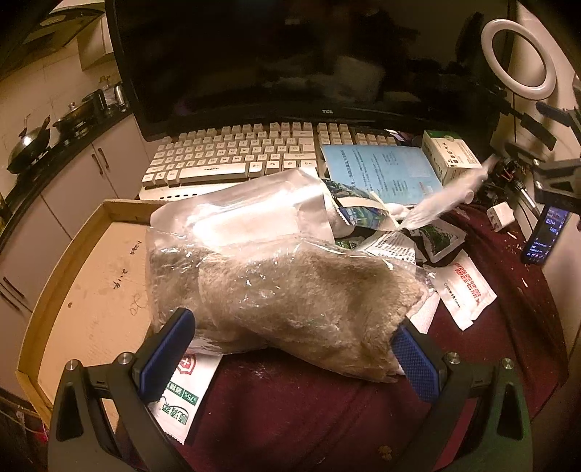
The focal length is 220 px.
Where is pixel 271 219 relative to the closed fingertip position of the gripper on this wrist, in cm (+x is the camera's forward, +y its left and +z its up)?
(3.8, 1.4, 5.3)

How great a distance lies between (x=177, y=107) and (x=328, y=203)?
33.0 centimetres

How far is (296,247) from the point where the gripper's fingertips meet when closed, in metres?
0.034

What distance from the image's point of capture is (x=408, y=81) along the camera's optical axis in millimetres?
256

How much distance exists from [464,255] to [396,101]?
27.5 cm

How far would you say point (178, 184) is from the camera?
303 millimetres

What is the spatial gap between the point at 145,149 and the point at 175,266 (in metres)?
1.456

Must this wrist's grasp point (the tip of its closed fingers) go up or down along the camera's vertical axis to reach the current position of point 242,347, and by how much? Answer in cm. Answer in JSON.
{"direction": "down", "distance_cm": 4.1}

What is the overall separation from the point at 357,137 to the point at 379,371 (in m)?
0.342

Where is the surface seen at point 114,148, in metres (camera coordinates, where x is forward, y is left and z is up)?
(0.852, 0.955, 0.523)

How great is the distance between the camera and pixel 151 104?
0.954 ft

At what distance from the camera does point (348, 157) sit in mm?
295

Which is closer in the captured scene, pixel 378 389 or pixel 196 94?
pixel 378 389

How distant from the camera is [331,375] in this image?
5.95 inches

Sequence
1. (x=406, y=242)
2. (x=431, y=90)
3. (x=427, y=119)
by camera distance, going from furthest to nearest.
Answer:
(x=427, y=119), (x=431, y=90), (x=406, y=242)

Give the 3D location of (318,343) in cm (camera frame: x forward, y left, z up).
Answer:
(12.4, -1.7, -6.0)

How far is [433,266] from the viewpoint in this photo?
21.3 cm

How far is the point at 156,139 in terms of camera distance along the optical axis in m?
0.356

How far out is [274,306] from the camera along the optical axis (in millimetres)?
122

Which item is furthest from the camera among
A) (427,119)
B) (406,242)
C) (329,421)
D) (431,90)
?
(427,119)

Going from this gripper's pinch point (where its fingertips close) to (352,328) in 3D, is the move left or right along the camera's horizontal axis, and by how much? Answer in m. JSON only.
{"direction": "right", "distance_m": 0.036}

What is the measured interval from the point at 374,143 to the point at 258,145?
19.0 cm

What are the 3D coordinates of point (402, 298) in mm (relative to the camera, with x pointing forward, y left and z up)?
(101, -57, -28)

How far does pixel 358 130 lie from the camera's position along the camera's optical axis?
346 mm

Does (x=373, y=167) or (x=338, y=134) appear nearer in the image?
(x=373, y=167)

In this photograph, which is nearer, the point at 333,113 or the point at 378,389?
the point at 378,389

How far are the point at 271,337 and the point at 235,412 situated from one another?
0.250ft
